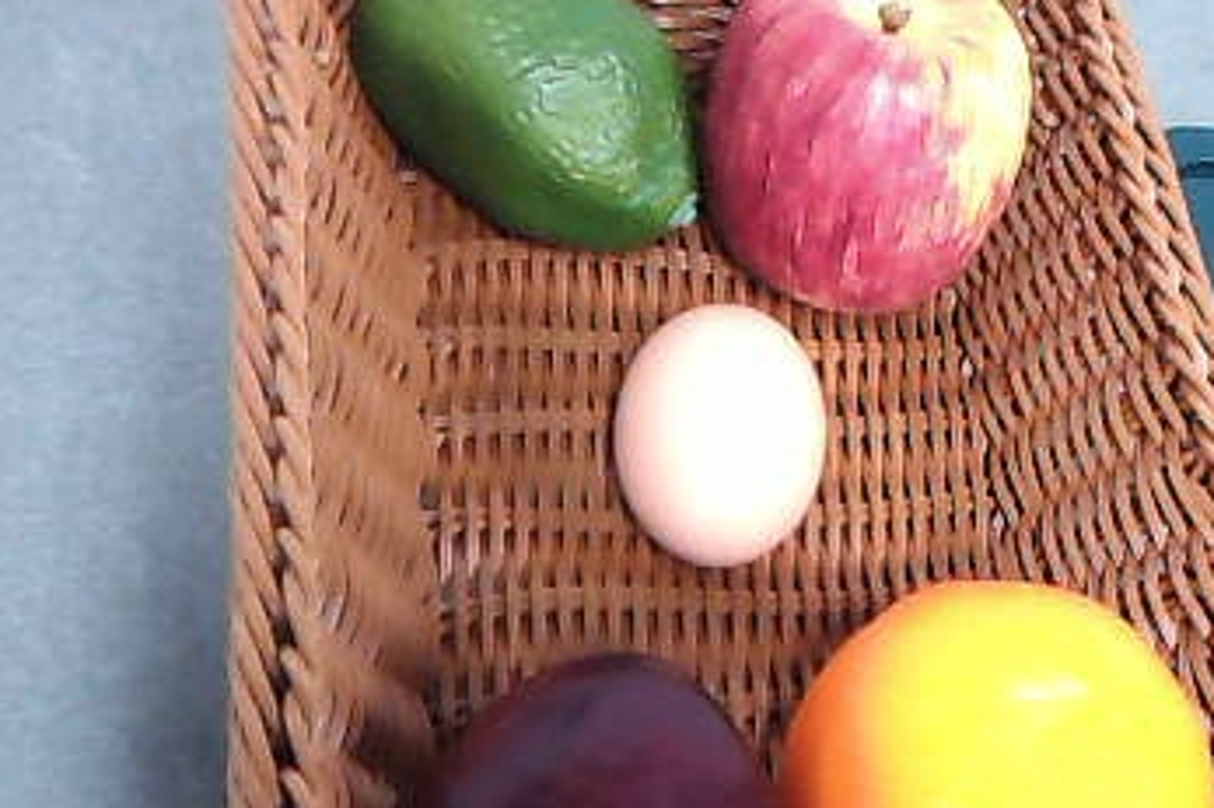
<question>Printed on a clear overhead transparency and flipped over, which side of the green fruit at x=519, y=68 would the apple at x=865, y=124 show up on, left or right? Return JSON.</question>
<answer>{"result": "left"}</answer>
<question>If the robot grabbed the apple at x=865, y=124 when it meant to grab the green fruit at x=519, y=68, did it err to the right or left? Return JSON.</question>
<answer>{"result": "right"}</answer>
